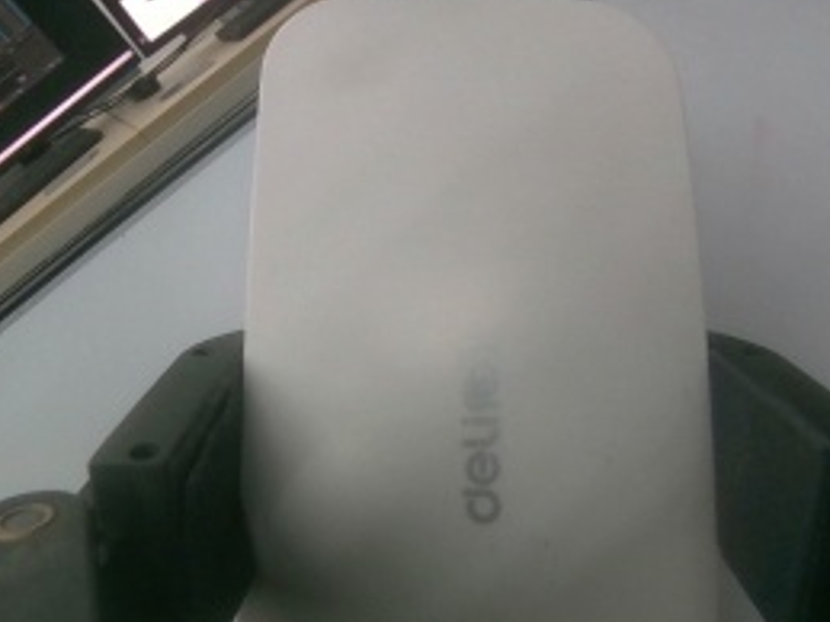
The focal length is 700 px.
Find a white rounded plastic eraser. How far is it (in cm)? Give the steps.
Pixel: (475, 437)
Edge pixels: (248, 357), (703, 357)
Span in pixels = 703 - 248 = 455 px
True span ≈ 5.9 cm
Distance = focal length · true span / span in pixels = 700 · 5.9 / 455 = 9.1 cm
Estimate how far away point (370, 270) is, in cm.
9.1
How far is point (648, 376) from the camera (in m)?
0.089
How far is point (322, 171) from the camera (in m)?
0.095
